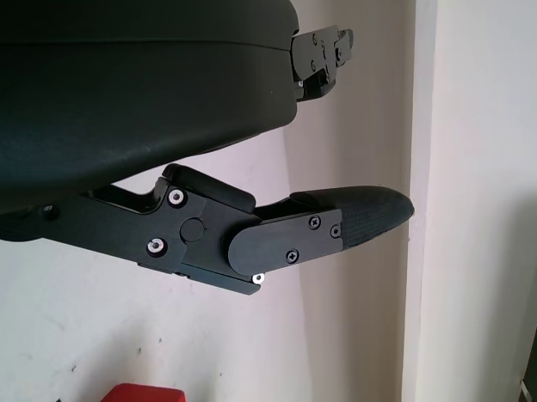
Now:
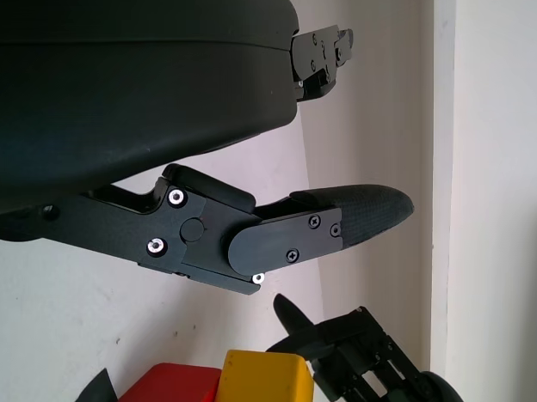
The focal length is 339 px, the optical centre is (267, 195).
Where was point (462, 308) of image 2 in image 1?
[437, 310]
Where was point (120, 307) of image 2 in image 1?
[77, 334]
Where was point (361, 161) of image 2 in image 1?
[344, 163]
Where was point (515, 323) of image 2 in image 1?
[487, 325]
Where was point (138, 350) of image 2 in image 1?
[98, 375]
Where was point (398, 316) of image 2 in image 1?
[374, 316]
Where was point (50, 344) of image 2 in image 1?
out of view
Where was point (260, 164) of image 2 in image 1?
[237, 169]
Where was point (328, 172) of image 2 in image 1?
[310, 172]
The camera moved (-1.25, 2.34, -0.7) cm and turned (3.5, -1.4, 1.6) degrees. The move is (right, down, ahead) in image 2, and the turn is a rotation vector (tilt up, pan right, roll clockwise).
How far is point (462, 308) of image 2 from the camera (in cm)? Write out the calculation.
Same point in image 1: (437, 310)
Lens distortion: small
With the camera's turn undone = (437, 310) rotated by (-3.5, 1.4, -1.6) degrees = (455, 330)
Disparity in y = 330 - 308 = 22 px
Pixels from centre = 330 - 195 = 135 px
Depth = (focal length · move down - pixels from centre · move ahead) / disparity = (339 · 2.34 - 135 · (-0.7)) / 22 = (793.26 - (-94.5)) / 22 = 887.76 / 22 = 40.4 cm
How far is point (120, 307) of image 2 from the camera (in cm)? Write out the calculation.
Same point in image 1: (77, 334)
Lens distortion: small
With the camera's turn undone = (77, 334) rotated by (-3.5, 1.4, -1.6) degrees = (87, 362)
Disparity in y = 362 - 307 = 55 px
Pixels from centre = 362 - 195 = 167 px
Depth = (focal length · move down - pixels from centre · move ahead) / disparity = (339 · 2.34 - 167 · (-0.7)) / 55 = (793.26 - (-116.9)) / 55 = 910.16 / 55 = 16.5 cm
